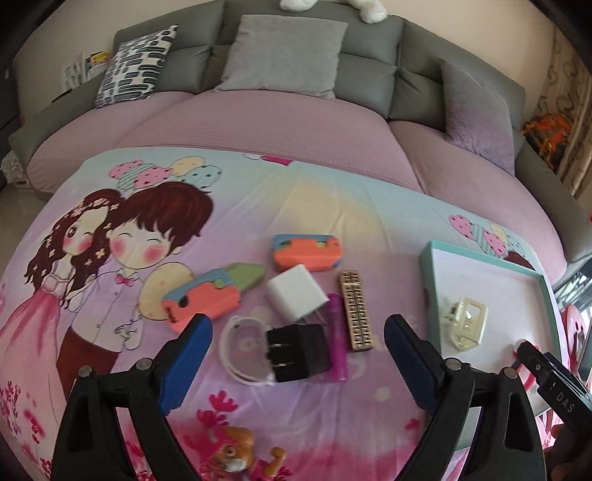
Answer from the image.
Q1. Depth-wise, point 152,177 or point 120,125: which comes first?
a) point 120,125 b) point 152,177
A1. b) point 152,177

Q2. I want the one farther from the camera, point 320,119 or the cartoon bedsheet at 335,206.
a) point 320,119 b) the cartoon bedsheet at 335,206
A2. a) point 320,119

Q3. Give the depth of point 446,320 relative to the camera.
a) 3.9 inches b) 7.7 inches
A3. b) 7.7 inches

